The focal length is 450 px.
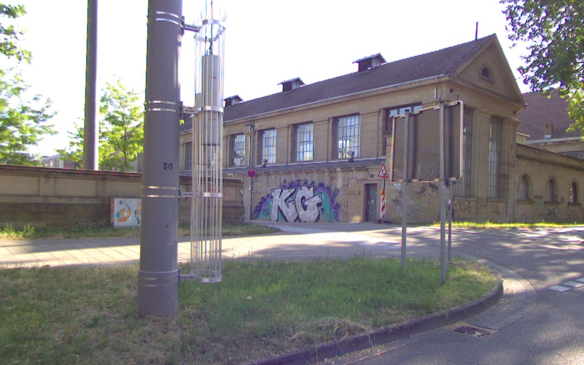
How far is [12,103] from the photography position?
18526 mm

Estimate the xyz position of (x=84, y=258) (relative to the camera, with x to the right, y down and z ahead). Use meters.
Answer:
(-3.78, 1.33, 8.04)

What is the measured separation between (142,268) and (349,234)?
983 centimetres

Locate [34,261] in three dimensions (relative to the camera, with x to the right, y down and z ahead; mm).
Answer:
(-4321, 1286, 7395)

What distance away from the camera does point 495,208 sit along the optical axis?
94.5 feet

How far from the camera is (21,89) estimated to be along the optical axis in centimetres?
1791

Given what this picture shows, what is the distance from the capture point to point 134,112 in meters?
20.5

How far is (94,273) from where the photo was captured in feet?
22.2

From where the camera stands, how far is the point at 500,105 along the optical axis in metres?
29.2

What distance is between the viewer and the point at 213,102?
5.12 meters

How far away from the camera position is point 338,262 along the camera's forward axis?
8439 mm

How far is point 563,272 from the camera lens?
938 cm

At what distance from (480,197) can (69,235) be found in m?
23.9

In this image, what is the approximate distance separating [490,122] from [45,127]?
24.7m

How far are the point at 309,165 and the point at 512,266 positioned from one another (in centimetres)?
1803

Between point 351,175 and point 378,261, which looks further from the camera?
point 351,175

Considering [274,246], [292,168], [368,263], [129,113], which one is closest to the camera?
[368,263]

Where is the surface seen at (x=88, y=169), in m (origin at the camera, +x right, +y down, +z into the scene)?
(-5.88, -0.35, 12.83)

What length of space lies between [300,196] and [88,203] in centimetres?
1640

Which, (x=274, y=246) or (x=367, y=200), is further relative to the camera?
(x=367, y=200)

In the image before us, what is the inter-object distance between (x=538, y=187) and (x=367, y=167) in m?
17.6

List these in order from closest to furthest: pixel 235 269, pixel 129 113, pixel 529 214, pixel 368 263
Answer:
pixel 235 269
pixel 368 263
pixel 129 113
pixel 529 214

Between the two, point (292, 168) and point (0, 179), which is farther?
point (292, 168)
